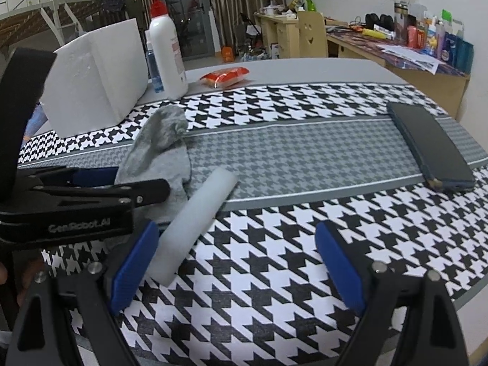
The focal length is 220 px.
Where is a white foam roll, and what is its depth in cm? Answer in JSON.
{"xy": [195, 217], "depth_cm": 15.3}
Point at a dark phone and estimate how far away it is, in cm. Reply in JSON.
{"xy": [409, 118], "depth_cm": 21.2}
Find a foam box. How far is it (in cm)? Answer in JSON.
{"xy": [97, 79], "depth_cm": 25.7}
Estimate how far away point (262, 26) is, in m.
2.396
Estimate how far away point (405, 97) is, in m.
0.284
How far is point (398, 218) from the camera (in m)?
0.133
